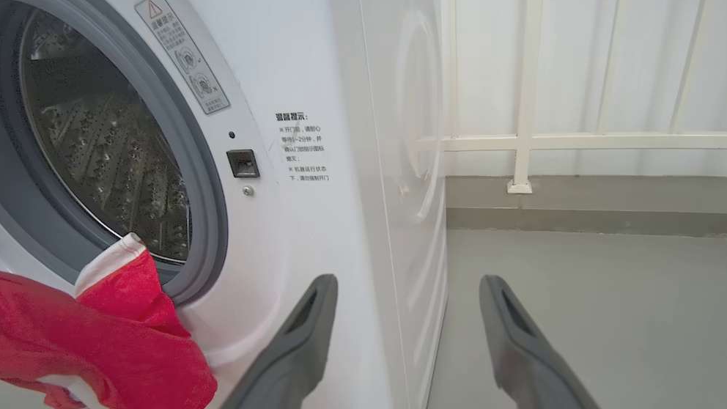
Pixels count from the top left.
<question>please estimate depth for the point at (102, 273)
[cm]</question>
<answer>39.5cm</answer>
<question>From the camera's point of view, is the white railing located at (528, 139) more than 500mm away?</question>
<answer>yes</answer>
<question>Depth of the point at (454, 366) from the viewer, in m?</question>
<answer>0.603m</answer>
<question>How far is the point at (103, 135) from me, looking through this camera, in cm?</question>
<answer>55.7cm</answer>
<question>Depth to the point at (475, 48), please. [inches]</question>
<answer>37.4in</answer>
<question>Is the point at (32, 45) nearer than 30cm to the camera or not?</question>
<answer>no</answer>
